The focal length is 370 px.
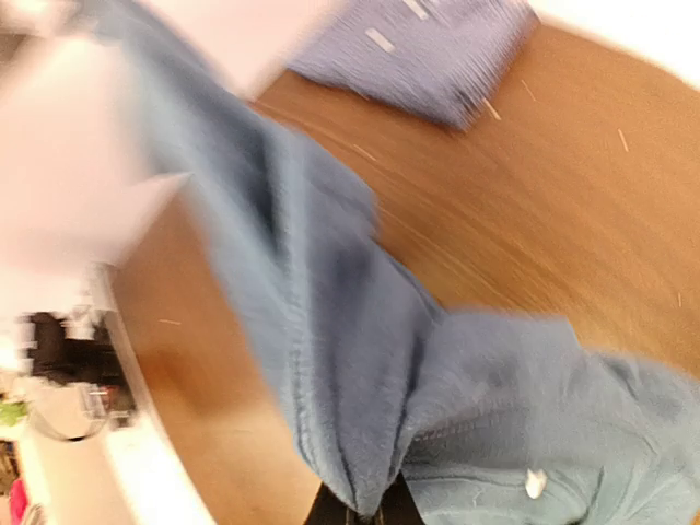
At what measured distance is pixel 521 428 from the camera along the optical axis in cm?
21.5

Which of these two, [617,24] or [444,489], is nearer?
[444,489]

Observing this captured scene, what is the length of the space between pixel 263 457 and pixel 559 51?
0.55 m

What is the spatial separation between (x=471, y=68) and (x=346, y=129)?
0.17m

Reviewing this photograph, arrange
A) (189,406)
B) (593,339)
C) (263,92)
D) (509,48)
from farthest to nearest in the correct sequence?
(263,92), (189,406), (509,48), (593,339)

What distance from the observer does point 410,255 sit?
0.34 m

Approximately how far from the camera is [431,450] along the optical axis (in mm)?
213

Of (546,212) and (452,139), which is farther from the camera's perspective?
(452,139)

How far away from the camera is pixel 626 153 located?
276mm

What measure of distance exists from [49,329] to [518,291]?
53.2 centimetres

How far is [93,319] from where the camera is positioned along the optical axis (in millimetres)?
532

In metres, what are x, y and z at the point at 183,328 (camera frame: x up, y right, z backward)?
(-0.087, -0.219, -0.432)

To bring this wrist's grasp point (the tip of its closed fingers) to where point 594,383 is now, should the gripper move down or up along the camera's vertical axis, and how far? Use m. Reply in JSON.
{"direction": "down", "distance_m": 0.034}

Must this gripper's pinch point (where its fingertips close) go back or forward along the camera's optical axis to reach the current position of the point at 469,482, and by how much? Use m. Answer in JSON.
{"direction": "forward", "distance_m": 0.116}

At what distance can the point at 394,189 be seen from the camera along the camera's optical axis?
370mm

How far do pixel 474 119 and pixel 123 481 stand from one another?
650 millimetres

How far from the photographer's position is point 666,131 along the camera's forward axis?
26.1 cm

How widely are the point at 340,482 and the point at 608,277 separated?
0.922 feet

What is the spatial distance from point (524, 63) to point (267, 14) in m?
0.41

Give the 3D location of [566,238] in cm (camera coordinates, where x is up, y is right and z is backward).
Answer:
(1.8, 17.9, -28.0)

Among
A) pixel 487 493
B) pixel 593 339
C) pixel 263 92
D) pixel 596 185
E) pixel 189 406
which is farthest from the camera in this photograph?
pixel 263 92

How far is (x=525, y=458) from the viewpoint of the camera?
20.7 cm

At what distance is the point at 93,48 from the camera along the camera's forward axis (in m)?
0.36

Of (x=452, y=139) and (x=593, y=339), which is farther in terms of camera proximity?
(x=452, y=139)

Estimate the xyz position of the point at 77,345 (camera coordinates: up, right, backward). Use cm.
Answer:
(-11.3, -37.2, -39.0)

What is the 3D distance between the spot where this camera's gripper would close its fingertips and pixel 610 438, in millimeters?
217

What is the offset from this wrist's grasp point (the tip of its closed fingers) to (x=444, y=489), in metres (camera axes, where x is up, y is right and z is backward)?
(-0.097, 0.057, -0.116)
